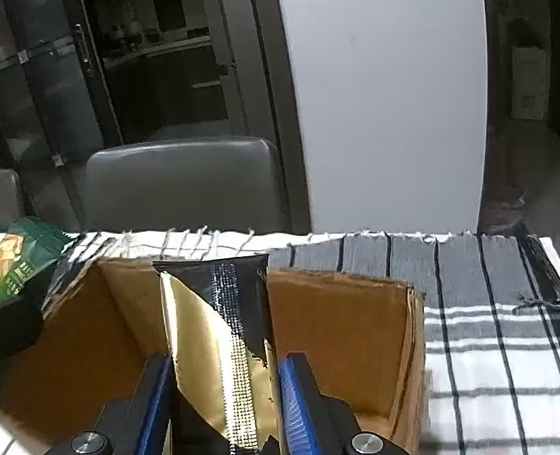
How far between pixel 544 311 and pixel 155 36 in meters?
3.87

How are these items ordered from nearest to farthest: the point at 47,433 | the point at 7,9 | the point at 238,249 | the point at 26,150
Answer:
the point at 47,433
the point at 238,249
the point at 7,9
the point at 26,150

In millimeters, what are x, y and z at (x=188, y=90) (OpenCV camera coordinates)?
(-732, -1138, 3265)

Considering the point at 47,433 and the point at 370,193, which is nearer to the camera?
the point at 47,433

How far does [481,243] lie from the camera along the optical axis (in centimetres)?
49.4

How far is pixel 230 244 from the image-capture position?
0.57 metres

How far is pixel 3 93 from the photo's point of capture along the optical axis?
60.28 inches

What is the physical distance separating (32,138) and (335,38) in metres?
1.40

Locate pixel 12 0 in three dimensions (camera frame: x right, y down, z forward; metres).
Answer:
(-1.057, -0.972, 1.271)

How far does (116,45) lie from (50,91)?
84.78 inches

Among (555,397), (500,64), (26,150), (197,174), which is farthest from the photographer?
(500,64)

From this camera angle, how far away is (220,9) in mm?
1360

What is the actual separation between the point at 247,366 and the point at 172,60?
3.46 m

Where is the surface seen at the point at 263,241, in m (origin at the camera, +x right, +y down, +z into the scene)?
(-0.022, 0.019, 0.564)

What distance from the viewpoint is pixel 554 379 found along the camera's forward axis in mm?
311

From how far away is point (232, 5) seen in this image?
4.185 ft

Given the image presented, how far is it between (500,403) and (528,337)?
0.300 ft

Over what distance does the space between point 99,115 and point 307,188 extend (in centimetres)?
86.4

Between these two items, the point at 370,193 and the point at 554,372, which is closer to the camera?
the point at 554,372

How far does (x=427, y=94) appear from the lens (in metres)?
1.15

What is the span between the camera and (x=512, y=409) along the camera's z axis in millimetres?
297

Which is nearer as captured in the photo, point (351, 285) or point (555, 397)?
point (351, 285)

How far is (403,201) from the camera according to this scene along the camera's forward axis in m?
1.37
